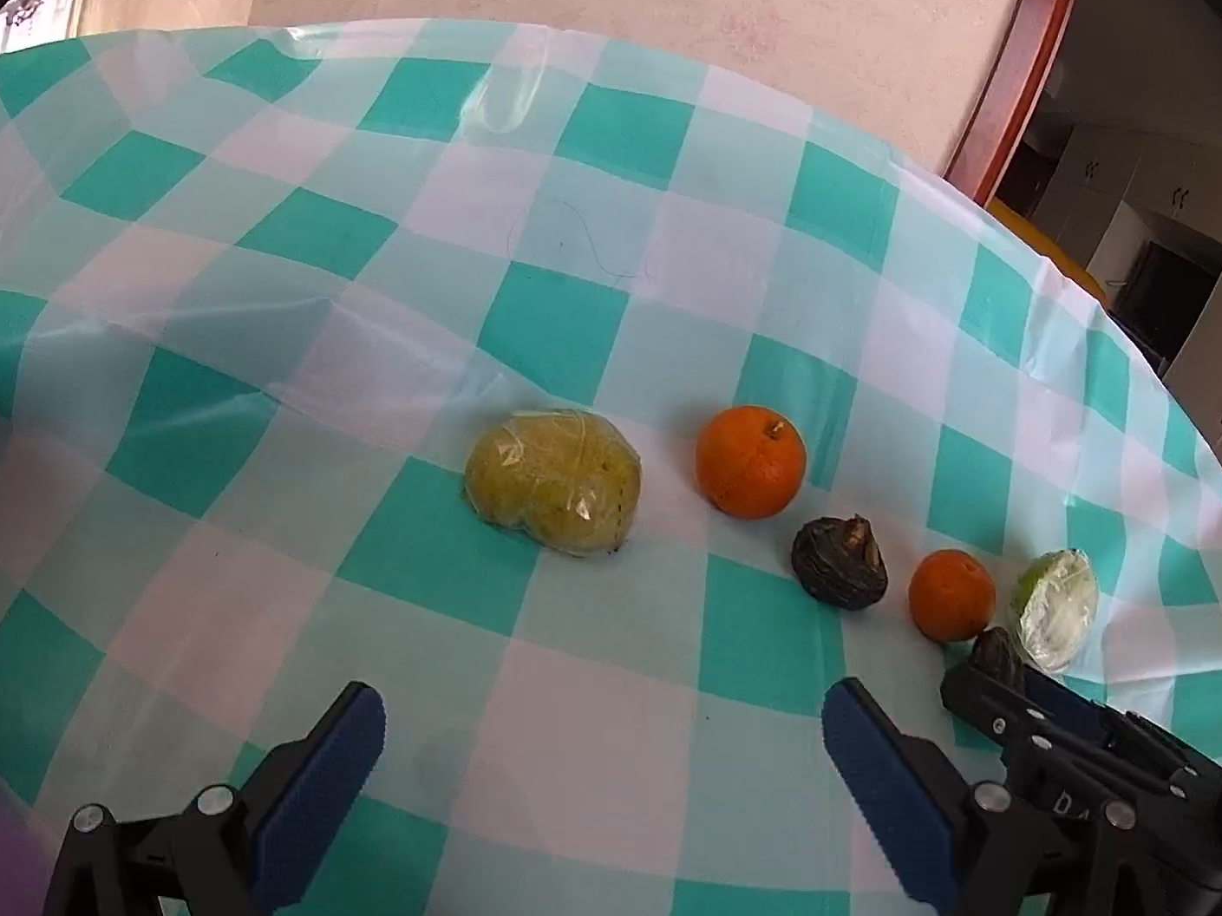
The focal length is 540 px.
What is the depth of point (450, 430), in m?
0.195
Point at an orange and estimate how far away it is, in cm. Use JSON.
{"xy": [748, 457], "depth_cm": 18.9}
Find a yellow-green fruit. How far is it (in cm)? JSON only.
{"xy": [556, 477], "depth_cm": 16.6}
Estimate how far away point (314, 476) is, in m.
0.166
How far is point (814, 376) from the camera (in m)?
0.224
